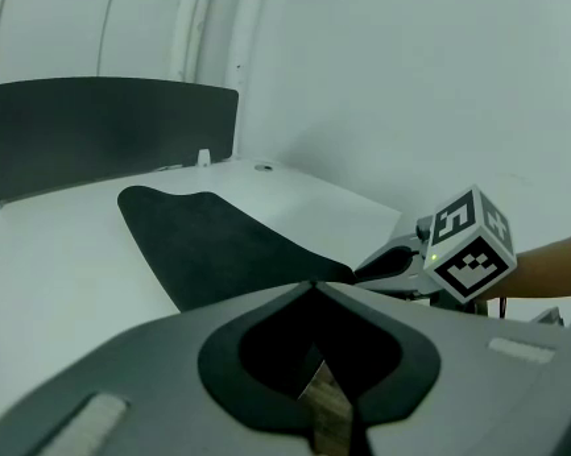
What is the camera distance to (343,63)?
0.50 meters

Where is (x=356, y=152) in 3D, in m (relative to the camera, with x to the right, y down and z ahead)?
(0.236, -0.249, 0.599)

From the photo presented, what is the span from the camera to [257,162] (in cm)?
73.5

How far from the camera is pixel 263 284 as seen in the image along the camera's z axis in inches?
10.42

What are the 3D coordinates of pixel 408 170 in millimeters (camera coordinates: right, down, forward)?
(376, -167, 523)

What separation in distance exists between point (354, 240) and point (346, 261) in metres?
0.08

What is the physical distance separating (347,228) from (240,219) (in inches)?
9.01

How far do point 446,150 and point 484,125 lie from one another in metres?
0.14

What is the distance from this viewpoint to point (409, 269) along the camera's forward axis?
0.21 m

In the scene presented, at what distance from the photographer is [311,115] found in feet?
2.11

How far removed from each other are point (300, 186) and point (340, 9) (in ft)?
2.15

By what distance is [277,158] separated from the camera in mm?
809

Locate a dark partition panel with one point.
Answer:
(83, 133)

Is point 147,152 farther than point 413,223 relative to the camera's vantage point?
No

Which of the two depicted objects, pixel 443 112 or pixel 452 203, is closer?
pixel 452 203

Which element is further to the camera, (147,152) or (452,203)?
(147,152)

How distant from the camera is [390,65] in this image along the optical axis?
1.388 ft

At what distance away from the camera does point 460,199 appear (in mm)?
153
